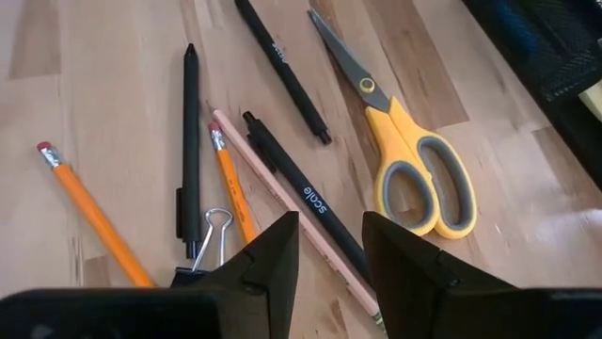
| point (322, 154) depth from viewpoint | 199 millimetres. |
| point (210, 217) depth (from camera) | 176 millimetres. |
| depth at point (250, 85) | 207 millimetres. |
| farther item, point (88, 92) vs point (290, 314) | Point (88, 92). |
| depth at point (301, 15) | 229 millimetres. |
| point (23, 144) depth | 178 millimetres. |
